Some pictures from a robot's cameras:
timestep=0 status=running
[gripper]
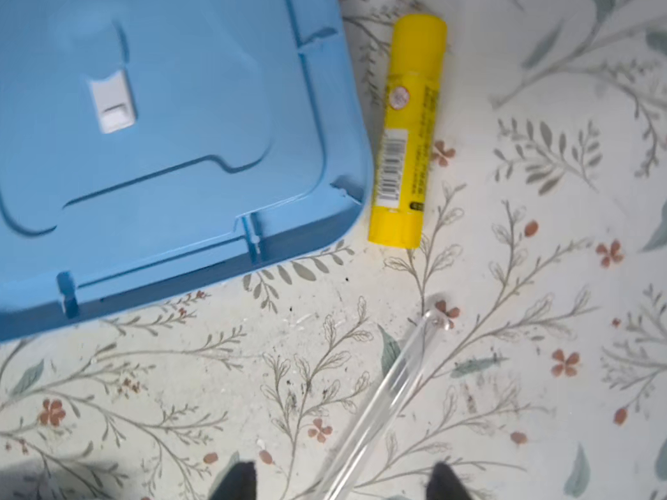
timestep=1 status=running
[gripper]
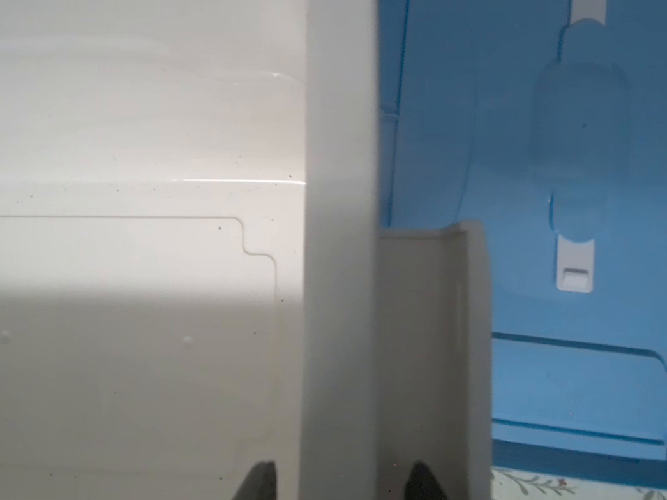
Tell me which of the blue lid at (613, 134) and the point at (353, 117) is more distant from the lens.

blue lid at (613, 134)

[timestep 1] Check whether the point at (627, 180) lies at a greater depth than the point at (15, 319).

no

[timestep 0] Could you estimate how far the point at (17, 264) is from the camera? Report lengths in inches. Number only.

9.3

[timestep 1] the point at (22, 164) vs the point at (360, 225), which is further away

point at (22, 164)

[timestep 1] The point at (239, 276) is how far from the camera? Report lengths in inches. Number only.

9.8

